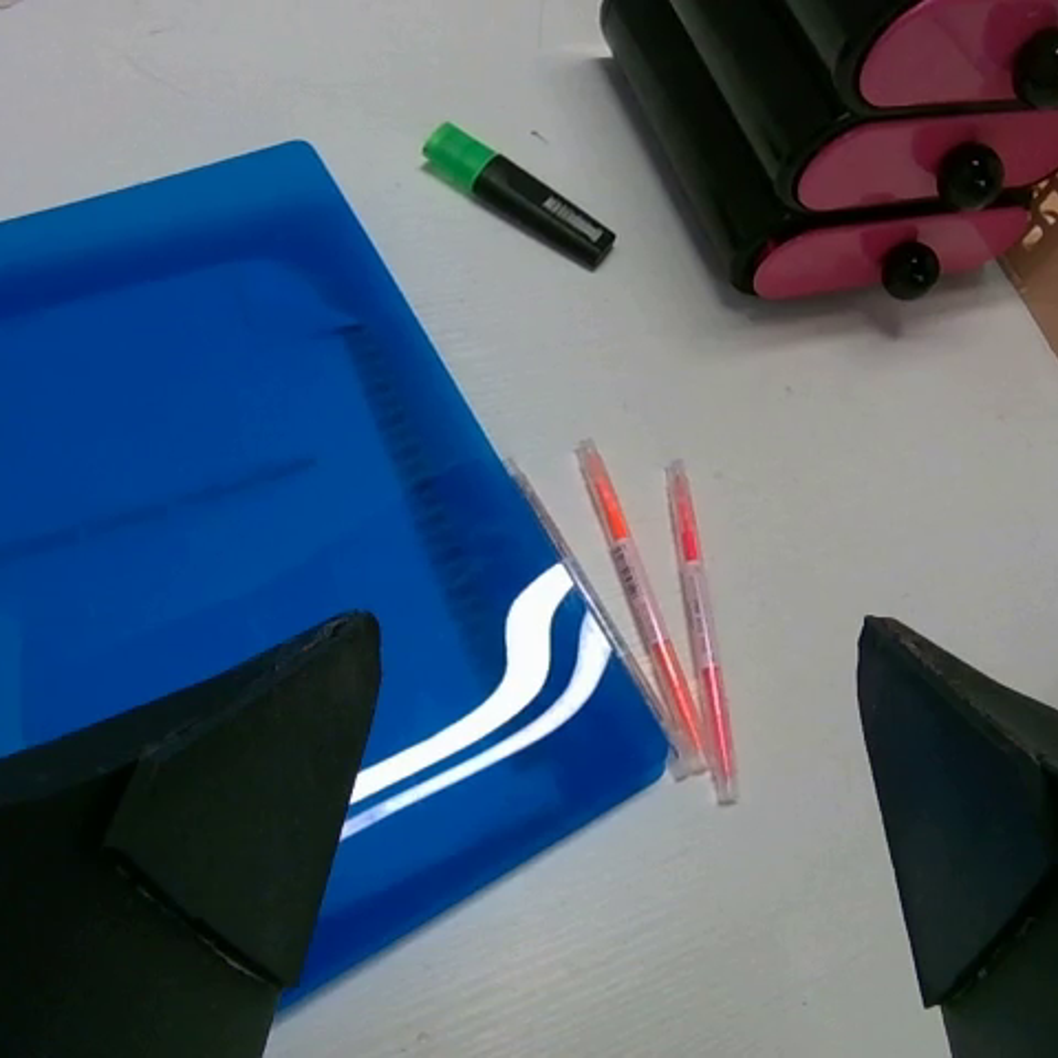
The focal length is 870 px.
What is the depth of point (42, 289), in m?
0.34
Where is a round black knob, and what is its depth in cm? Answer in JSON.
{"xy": [1054, 56], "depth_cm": 35.0}
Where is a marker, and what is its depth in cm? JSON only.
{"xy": [472, 166], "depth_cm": 43.3}
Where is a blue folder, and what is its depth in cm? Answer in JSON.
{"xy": [223, 450], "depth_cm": 33.2}
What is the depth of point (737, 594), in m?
0.39
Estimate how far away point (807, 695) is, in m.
0.38
